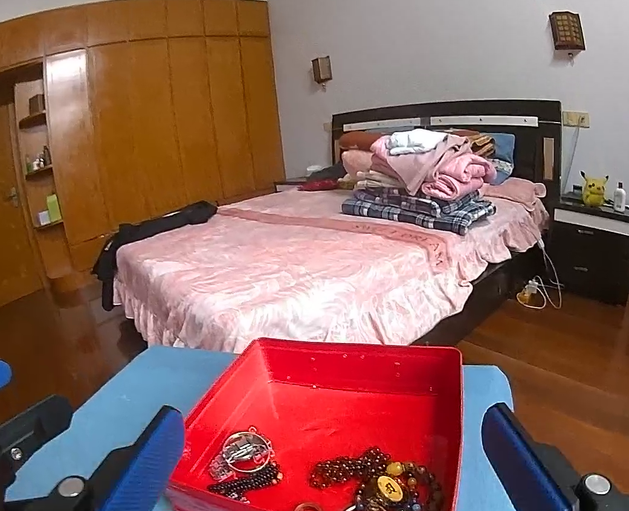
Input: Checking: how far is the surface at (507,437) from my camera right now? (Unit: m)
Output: Roughly 0.083 m.
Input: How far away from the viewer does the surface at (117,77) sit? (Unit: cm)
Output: Somewhere near 267.0 cm.
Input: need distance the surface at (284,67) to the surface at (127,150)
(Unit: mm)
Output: I get 1779 mm.
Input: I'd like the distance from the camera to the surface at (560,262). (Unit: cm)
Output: Somewhere near 163.9 cm.
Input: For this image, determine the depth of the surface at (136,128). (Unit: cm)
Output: Roughly 289.3 cm from the viewpoint.
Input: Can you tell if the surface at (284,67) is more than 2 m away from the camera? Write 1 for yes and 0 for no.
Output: 1
